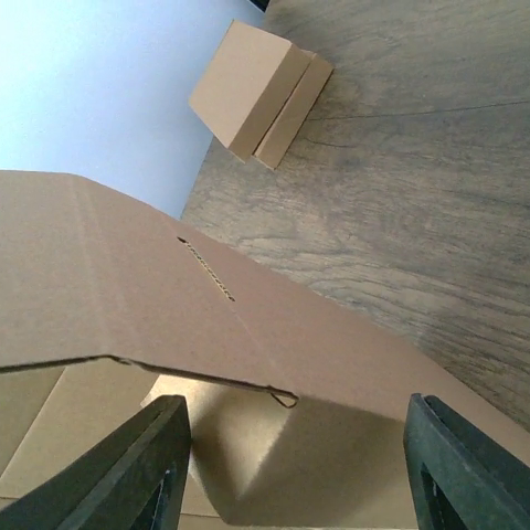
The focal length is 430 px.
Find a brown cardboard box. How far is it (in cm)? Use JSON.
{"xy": [256, 66], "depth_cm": 49.1}
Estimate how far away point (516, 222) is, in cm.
28.0
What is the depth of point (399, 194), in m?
0.363
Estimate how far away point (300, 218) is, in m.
0.453
